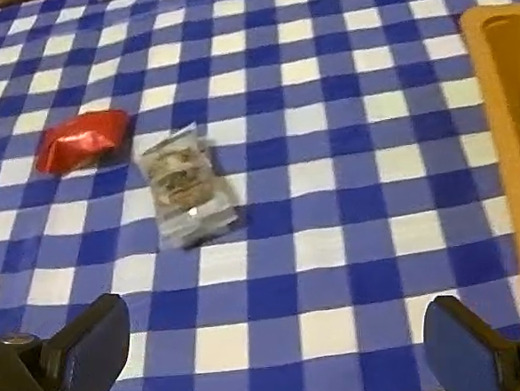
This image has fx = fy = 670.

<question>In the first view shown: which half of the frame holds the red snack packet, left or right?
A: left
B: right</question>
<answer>A</answer>
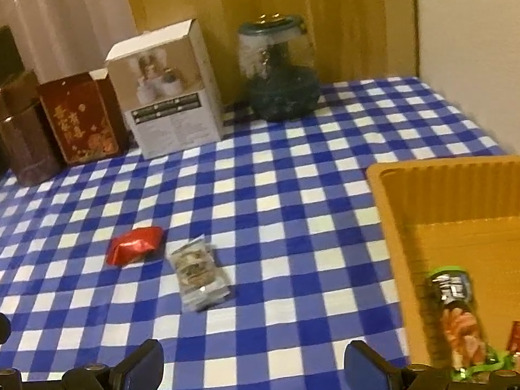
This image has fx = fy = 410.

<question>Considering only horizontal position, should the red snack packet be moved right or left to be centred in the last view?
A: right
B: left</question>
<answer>A</answer>
